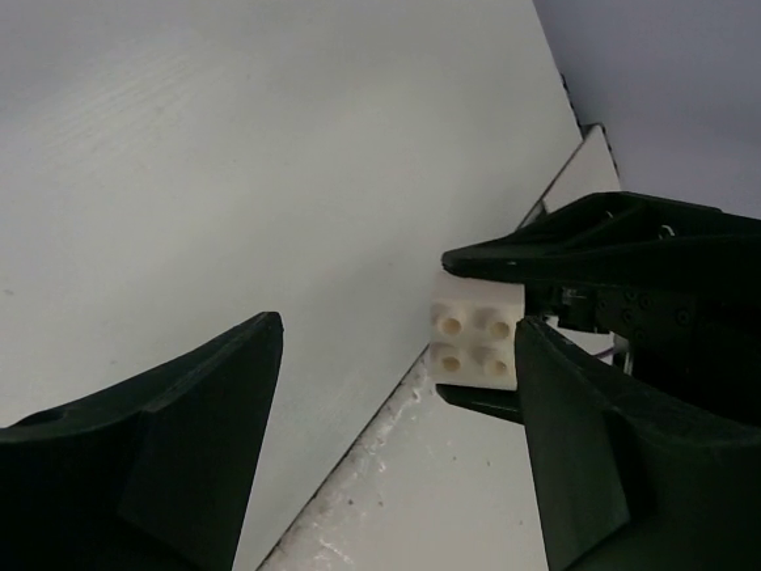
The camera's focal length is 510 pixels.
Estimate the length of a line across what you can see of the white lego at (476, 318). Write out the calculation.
Actual span ~ 3.9 cm
Edge pixels: (470, 385), (480, 280)
Apparent span = sqrt((480 - 470)**2 + (385 - 280)**2) = 105 px
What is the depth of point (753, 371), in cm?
16.5
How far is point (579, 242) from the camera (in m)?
0.183
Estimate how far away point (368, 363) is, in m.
0.453
